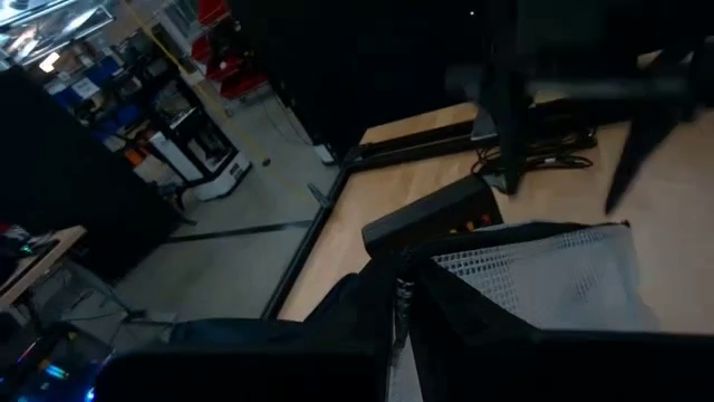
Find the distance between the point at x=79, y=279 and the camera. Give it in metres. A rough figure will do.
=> Around 2.4 m.
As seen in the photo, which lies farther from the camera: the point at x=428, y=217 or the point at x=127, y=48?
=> The point at x=127, y=48.
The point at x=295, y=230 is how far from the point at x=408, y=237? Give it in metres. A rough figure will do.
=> Around 2.2 m.
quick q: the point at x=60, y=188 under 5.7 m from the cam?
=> Yes.
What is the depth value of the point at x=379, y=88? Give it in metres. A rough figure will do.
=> Around 1.4 m.
